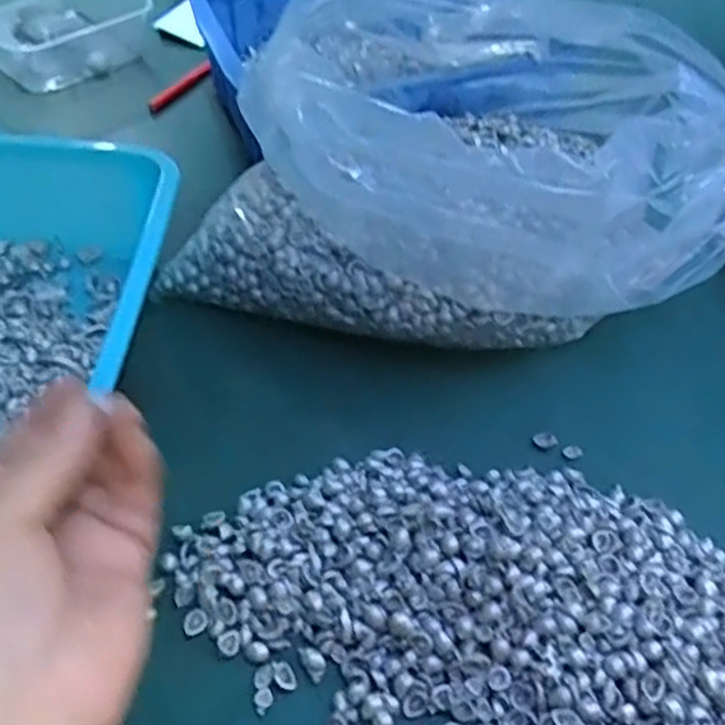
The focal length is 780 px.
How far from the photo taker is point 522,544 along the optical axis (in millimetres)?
399

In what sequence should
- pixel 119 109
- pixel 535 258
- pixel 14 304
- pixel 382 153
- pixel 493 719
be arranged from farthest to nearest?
pixel 119 109 → pixel 14 304 → pixel 535 258 → pixel 382 153 → pixel 493 719

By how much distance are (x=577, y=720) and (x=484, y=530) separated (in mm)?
97

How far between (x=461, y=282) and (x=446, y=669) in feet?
0.71

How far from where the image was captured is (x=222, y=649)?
383 mm

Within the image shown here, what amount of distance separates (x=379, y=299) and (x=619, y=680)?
245 millimetres

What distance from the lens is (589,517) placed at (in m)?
0.42

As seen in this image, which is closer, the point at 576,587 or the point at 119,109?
the point at 576,587

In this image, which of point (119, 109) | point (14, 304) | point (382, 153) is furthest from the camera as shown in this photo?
point (119, 109)

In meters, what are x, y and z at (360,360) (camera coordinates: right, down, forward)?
(-0.001, -0.001, 0.540)

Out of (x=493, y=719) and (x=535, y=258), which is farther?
(x=535, y=258)

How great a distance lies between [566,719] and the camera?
1.187 ft

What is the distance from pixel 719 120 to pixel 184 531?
377 millimetres

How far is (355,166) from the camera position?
0.41m

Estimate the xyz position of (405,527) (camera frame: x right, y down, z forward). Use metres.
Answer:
(0.022, 0.086, 0.408)

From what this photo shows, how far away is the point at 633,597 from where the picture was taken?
386 mm

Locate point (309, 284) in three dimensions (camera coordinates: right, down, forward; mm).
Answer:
(-33, -49, 491)

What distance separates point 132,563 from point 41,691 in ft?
0.19

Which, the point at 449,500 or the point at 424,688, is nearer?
the point at 424,688

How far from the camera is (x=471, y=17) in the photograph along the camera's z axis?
475 mm

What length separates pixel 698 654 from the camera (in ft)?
1.21

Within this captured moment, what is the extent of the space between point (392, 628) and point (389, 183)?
227 mm

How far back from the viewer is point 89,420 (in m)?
0.27
